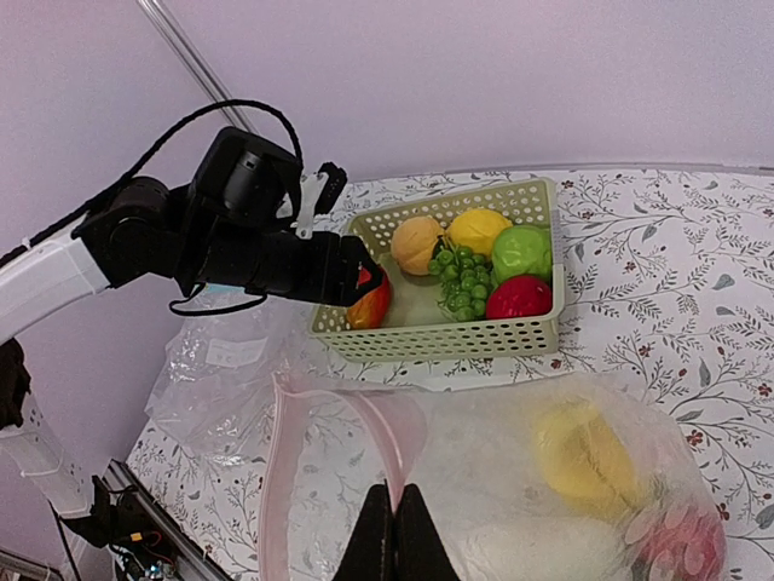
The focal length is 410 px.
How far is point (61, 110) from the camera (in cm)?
51.9
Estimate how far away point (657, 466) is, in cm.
25.2
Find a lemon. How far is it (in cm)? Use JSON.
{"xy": [474, 229], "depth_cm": 49.6}
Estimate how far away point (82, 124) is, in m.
0.56
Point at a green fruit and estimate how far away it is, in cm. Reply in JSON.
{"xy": [479, 291], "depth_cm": 44.5}
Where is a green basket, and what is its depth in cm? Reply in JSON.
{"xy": [525, 202], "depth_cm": 50.1}
